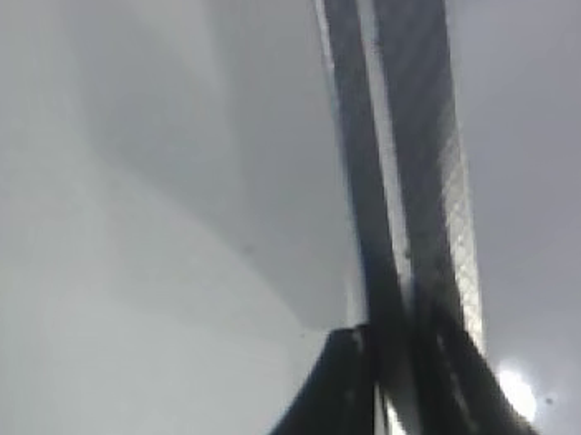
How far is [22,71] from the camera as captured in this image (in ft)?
0.390

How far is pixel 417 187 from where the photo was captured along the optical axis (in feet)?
0.383

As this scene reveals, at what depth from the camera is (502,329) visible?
132 millimetres

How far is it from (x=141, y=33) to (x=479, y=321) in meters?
0.068

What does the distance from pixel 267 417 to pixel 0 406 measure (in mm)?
43

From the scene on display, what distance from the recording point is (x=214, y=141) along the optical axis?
12.1 centimetres

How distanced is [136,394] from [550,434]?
71 millimetres

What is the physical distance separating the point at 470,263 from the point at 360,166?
2.4 centimetres

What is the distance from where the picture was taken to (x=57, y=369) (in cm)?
13.9

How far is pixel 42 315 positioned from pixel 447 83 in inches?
2.88

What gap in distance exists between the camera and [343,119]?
0.382 feet

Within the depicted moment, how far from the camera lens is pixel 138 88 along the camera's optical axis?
0.119 m

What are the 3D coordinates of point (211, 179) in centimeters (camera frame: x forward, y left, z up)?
(12.4, 1.2, 0.6)

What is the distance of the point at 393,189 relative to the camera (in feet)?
0.386

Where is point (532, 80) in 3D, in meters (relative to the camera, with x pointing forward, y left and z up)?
(0.114, -0.035, 0.020)

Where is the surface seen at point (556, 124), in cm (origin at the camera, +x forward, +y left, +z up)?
(11.6, -3.9, 1.4)

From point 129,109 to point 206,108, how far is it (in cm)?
1.1

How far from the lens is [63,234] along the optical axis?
0.129 meters
